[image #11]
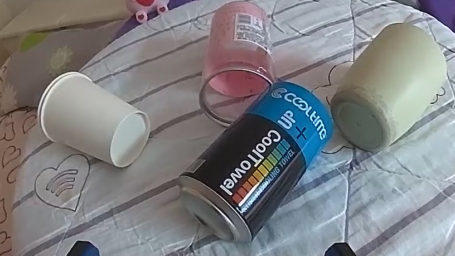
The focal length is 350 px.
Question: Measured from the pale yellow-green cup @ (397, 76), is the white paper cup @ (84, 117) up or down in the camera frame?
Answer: down

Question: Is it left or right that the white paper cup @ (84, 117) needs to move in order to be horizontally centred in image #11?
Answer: right

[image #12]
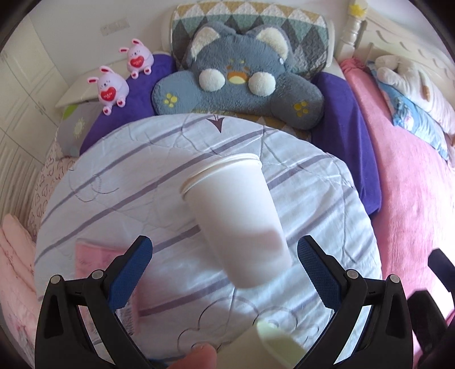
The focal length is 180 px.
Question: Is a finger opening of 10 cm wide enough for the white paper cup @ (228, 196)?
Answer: Yep.

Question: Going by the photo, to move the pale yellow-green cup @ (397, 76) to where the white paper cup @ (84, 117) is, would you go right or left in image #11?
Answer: left

